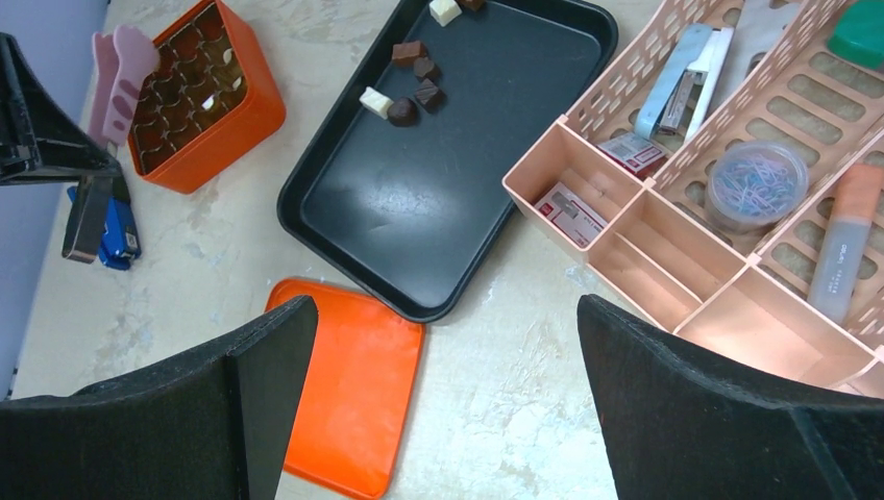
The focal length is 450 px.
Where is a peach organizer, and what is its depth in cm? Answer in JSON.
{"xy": [817, 98], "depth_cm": 36.0}
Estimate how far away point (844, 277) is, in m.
0.32
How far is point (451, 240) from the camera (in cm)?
44.5
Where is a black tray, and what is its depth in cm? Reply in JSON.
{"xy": [394, 203], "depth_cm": 47.5}
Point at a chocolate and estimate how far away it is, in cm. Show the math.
Position in the image: (410, 51)
Edges: (392, 57), (426, 51)
Span in the image = sqrt((426 - 392)**2 + (57 - 51)**2) = 35 px
True span ~ 3.8 cm
Depth = focal length * true span / span in the image = 450 * 3.8 / 35 = 48.9 cm
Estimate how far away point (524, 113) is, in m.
0.45
